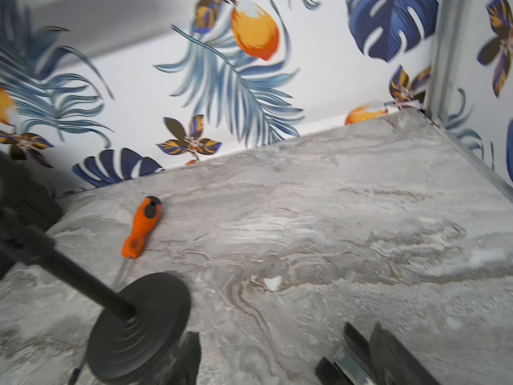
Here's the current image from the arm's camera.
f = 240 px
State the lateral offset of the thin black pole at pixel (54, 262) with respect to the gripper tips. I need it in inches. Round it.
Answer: left 8 in
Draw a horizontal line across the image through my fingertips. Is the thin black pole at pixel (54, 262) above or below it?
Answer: above
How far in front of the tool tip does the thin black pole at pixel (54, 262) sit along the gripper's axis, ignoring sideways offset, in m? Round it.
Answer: 0.10 m
